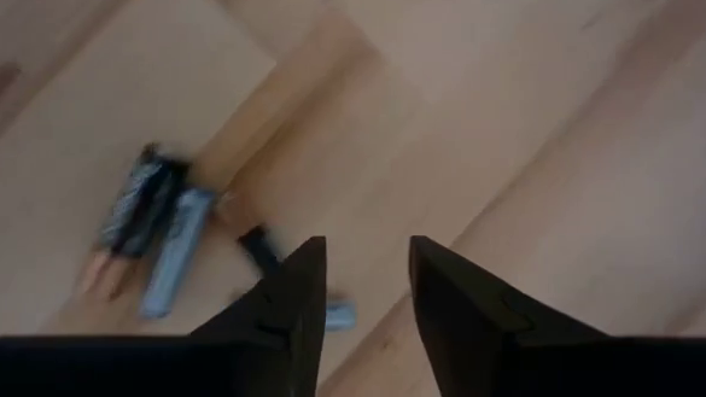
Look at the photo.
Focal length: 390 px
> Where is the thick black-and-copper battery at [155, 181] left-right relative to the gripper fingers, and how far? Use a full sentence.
For the fingers to line up with the thick black-and-copper battery, the hand should shift 59 mm to the left.
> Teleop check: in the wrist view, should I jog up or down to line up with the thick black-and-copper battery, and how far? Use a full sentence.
Seen from the wrist camera, the thick black-and-copper battery sits off the gripper axis vertically, at 19 mm up.
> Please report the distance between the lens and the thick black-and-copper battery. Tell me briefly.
The thick black-and-copper battery sits 110 mm from the camera.
